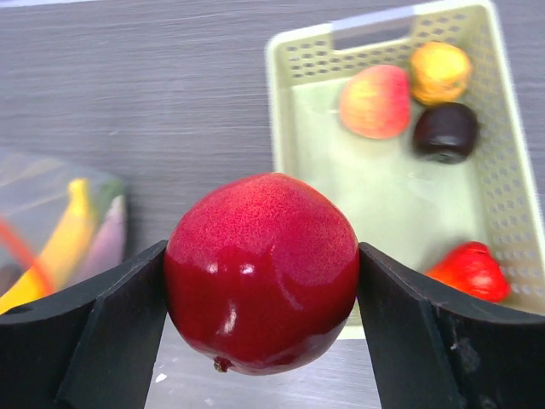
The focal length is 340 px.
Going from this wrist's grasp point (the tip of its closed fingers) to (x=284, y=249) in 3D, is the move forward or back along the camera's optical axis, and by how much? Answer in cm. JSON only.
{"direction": "back", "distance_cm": 4.5}

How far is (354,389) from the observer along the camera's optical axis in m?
0.346

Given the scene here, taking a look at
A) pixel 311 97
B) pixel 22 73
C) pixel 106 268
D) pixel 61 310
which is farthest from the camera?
pixel 22 73

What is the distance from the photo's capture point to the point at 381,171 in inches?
14.70

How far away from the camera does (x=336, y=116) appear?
1.297ft

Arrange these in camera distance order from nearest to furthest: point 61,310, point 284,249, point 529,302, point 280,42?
1. point 61,310
2. point 284,249
3. point 529,302
4. point 280,42

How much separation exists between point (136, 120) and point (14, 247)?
0.246 metres

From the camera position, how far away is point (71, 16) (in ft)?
1.675

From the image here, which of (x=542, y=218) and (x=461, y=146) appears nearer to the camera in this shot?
(x=461, y=146)

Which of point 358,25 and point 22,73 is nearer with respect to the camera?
point 358,25

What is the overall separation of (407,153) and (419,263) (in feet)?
0.396

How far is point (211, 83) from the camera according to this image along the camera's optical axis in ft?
1.440

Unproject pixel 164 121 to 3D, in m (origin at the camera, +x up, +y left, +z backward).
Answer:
(0.116, 0.137, -0.444)

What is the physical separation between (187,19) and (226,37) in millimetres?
70

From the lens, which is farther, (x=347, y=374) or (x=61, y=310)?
(x=347, y=374)

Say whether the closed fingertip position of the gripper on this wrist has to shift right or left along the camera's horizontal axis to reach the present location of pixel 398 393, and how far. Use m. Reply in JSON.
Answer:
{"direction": "right", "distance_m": 0.041}

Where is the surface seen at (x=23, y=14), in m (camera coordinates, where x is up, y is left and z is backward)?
(0.311, 0.393, -0.533)

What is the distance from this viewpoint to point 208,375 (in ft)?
1.245

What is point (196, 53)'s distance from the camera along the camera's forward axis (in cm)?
45.2

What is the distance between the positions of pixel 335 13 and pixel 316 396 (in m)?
0.453

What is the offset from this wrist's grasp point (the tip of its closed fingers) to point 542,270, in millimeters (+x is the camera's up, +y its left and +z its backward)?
(-30, -213, -104)

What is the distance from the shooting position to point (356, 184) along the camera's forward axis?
0.377 meters

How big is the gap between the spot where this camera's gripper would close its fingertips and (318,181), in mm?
250

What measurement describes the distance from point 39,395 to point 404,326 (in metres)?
0.088

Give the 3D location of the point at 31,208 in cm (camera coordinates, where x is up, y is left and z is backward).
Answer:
(0.0, 33.2, -46.6)

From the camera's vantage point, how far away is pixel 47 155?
1.560ft

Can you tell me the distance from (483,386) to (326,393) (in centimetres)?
33.1
